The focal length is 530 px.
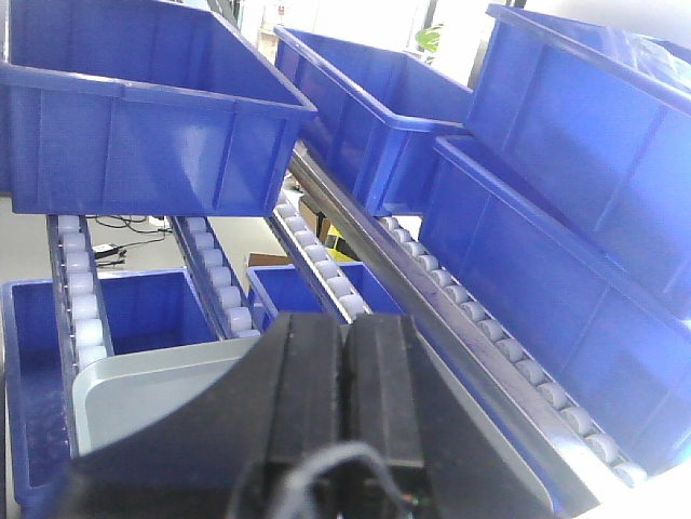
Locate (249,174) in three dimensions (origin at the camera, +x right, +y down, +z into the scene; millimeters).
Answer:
(-110, -80, 708)

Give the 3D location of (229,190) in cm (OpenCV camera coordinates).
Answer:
(-13.8, -5.9, 71.1)

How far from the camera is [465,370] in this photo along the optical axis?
63.1 cm

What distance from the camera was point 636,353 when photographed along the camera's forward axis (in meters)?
0.567

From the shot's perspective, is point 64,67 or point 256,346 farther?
point 64,67

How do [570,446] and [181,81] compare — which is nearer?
[570,446]

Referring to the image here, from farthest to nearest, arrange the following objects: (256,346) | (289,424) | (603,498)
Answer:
1. (603,498)
2. (256,346)
3. (289,424)

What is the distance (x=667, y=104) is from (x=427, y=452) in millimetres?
560

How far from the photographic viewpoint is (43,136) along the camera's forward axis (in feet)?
1.854

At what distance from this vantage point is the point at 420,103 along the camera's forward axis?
110.3cm

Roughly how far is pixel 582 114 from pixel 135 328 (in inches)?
47.40

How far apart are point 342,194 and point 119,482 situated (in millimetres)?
822

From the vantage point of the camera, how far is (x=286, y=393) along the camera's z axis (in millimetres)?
85

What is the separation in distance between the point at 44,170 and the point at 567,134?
0.591 metres

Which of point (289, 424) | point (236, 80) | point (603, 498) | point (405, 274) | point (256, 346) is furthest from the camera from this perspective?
point (236, 80)

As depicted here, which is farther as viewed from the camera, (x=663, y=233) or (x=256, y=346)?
(x=663, y=233)

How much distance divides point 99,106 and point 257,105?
17.1 cm

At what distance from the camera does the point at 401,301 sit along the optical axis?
74.4 centimetres

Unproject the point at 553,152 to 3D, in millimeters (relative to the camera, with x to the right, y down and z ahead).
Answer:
(268, -100, 658)

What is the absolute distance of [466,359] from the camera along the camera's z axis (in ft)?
2.056

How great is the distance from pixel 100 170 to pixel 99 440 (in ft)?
1.007

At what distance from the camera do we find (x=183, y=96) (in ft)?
1.931

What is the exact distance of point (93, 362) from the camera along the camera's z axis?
18.32 inches
